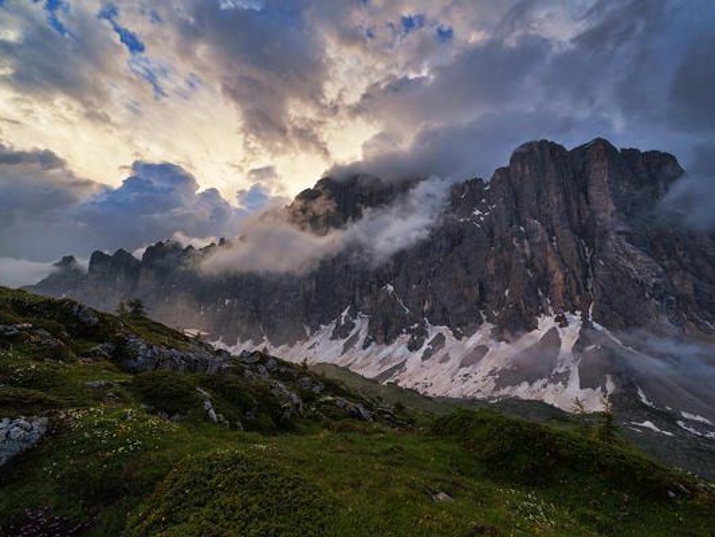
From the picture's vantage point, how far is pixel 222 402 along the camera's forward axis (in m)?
34.4

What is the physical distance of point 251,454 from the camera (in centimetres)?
1938

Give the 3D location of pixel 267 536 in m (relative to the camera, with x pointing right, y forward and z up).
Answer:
(-3.25, 13.09, -9.69)

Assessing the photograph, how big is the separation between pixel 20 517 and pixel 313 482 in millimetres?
12251

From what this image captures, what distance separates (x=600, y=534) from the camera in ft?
61.0

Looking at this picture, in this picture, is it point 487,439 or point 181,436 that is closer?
point 181,436

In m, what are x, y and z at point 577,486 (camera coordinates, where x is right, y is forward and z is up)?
(14.32, 23.42, -14.24)

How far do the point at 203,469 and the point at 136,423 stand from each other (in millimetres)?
7994

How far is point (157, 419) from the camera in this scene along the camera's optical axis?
2483cm

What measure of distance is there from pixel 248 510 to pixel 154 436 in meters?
10.2

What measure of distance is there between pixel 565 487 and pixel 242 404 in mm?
28195

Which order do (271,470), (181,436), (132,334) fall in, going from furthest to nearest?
(132,334) > (181,436) > (271,470)

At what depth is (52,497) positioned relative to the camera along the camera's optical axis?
1647 cm

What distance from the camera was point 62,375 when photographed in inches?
1100

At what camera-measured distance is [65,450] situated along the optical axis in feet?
62.1

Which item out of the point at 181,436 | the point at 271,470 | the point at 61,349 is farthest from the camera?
the point at 61,349

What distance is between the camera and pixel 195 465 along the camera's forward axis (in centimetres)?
1757

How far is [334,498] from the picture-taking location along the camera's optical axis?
16.5m

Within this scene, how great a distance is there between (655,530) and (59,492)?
30.5 meters

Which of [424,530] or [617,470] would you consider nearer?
[424,530]

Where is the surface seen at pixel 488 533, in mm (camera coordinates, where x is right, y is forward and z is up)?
(5323, 14594, -10757)

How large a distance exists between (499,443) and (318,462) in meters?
14.1

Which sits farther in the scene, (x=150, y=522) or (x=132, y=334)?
(x=132, y=334)
